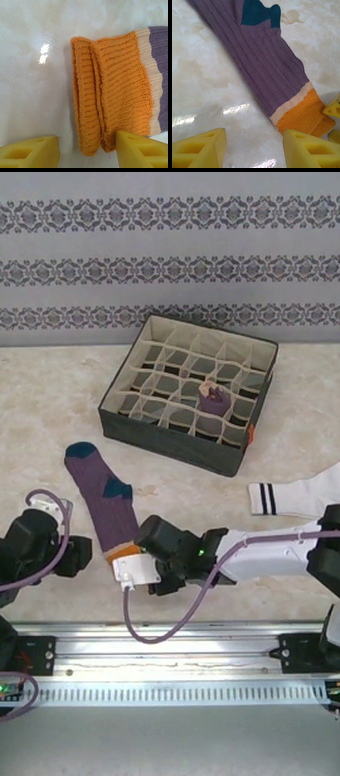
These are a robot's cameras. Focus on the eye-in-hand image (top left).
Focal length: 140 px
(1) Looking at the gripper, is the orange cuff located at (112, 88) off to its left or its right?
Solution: right
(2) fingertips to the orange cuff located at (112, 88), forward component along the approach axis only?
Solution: 0.8 centimeters
